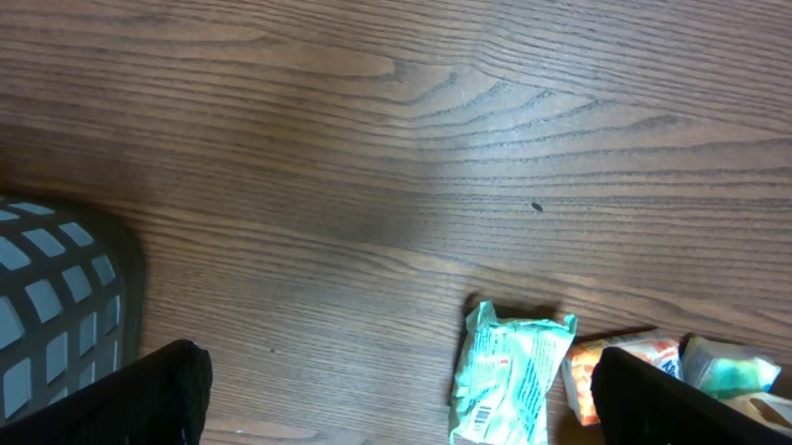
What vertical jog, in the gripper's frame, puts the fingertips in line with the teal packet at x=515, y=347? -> down 4.6 inches
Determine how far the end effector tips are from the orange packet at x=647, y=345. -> approx. 10.5 inches
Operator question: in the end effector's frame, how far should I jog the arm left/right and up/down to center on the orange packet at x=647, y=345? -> right 7.1 inches and down 5.2 inches
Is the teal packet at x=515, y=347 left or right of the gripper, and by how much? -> right 3.1 inches
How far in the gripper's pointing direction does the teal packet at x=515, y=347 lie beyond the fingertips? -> approx. 5.2 inches
